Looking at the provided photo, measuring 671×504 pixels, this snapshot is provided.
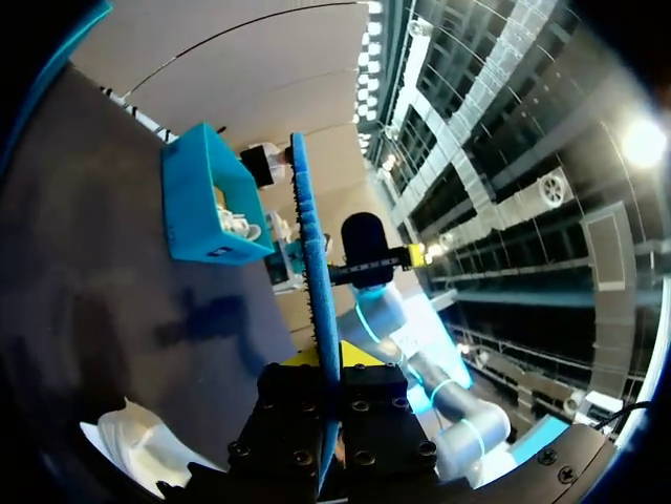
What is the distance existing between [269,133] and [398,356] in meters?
2.297

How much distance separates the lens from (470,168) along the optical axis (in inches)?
162.10

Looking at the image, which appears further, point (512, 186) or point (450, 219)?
point (450, 219)

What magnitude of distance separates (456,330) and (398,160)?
20.612 feet

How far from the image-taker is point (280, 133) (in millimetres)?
2070

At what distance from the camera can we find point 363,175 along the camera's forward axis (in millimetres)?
2761

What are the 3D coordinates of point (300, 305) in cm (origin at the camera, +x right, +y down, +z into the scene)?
(-36.2, 51.9, 236.3)

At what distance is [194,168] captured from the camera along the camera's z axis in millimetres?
376

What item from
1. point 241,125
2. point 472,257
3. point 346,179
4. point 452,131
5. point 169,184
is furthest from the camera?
point 472,257

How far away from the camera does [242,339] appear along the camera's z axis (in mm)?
553

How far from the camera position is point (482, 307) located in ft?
18.075

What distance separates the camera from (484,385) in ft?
16.862

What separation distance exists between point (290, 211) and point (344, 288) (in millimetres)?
1194

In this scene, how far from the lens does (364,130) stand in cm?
674.7

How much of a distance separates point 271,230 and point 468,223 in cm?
498.6

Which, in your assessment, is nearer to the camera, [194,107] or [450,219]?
[194,107]

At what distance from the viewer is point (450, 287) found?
676.0cm

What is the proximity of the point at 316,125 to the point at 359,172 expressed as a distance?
865 mm

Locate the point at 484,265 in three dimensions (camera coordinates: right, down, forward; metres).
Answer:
(4.298, 0.222, 5.256)

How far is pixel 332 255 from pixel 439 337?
143.3 centimetres

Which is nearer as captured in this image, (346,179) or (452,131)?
(346,179)

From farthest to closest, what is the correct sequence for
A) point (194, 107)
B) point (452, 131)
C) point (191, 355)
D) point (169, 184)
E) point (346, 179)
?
1. point (452, 131)
2. point (346, 179)
3. point (194, 107)
4. point (169, 184)
5. point (191, 355)

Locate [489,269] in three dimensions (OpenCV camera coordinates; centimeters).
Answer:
(436.8, 33.8, 513.0)
